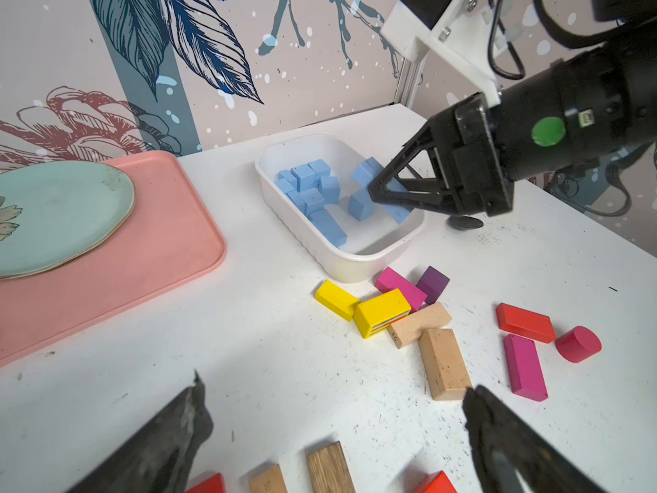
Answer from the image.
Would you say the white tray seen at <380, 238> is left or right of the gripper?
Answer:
right
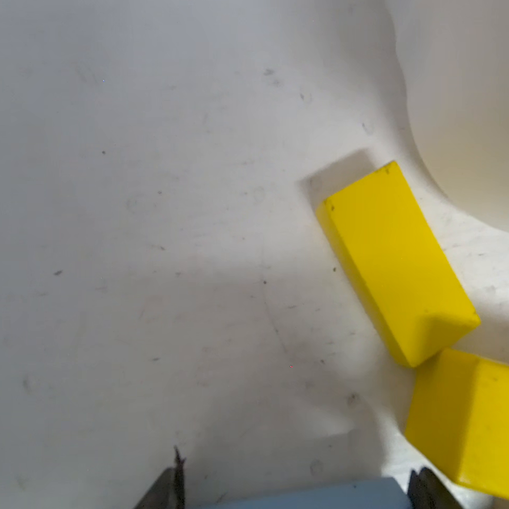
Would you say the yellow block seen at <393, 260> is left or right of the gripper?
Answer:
right
